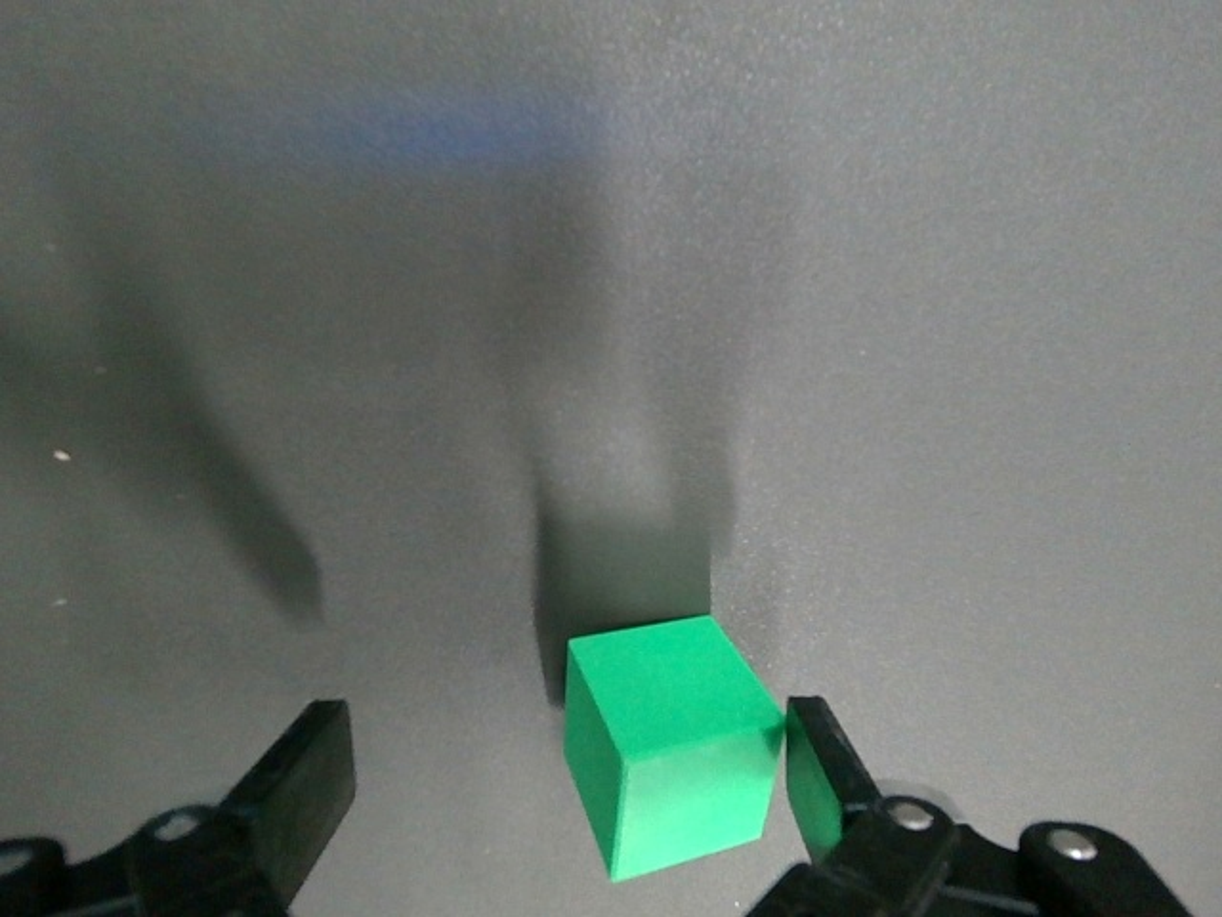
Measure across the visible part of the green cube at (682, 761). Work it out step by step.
Physical size ≈ 4.7 cm
Endpoints: (641, 627), (711, 852)
Apparent size = √((711 - 641)² + (852 - 627)²) = 236 px
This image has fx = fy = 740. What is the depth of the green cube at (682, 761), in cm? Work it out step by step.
Depth = focal length · physical size / apparent size = 740 · 4.7 / 236 = 14.7 cm
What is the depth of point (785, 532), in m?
0.16
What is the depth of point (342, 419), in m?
0.14
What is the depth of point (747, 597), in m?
0.16
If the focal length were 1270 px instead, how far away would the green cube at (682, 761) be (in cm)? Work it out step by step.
Depth = focal length · physical size / apparent size = 1270 · 4.7 / 236 = 25.3 cm
